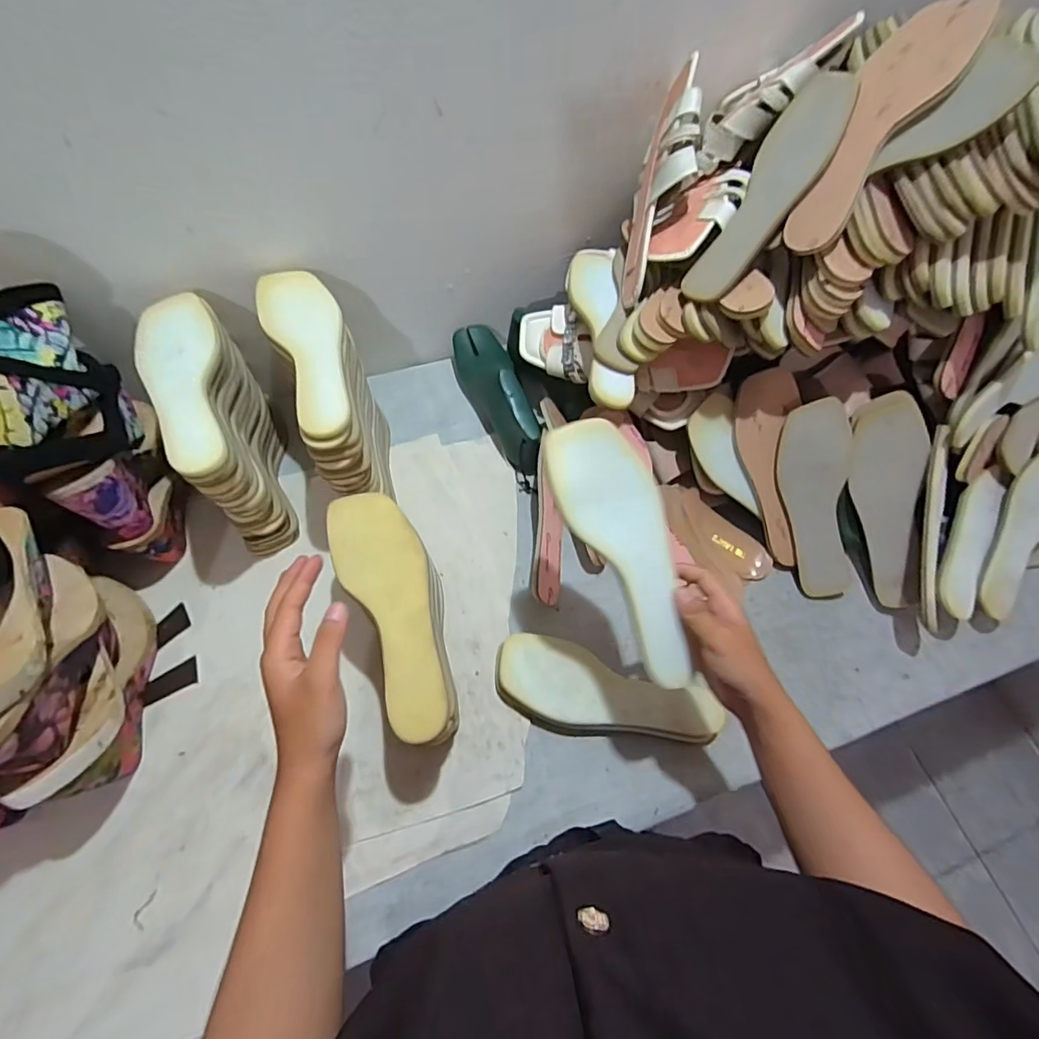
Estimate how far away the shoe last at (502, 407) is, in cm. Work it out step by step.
Opposite edges: (463, 327), (533, 487)
Actual size ≈ 25.0 cm
Size in pixels = √((533 − 463)² + (487 − 327)²) = 175 px
Focal length ≈ 510 px
Depth = focal length × actual size / size in pixels = 510 × 25.0 / 175 = 72.9 cm
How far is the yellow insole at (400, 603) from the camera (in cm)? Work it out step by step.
Opposite edges: (356, 494), (446, 740)
Actual size ≈ 24.7 cm
Size in pixels = √((446 − 356)² + (740 − 494)²) = 262 px
Depth = focal length × actual size / size in pixels = 510 × 24.7 / 262 = 48.1 cm
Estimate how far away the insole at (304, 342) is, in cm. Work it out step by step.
Opposite edges: (278, 272), (340, 433)
Actual size ≈ 18.7 cm
Size in pixels = √((340 − 278)² + (433 − 272)²) = 173 px
Depth = focal length × actual size / size in pixels = 510 × 18.7 / 173 = 55.1 cm
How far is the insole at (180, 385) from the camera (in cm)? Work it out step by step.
Opposite edges: (176, 294), (184, 476)
Actual size ≈ 18.8 cm
Size in pixels = √((184 − 176)² + (476 − 294)²) = 182 px
Depth = focal length × actual size / size in pixels = 510 × 18.8 / 182 = 52.7 cm
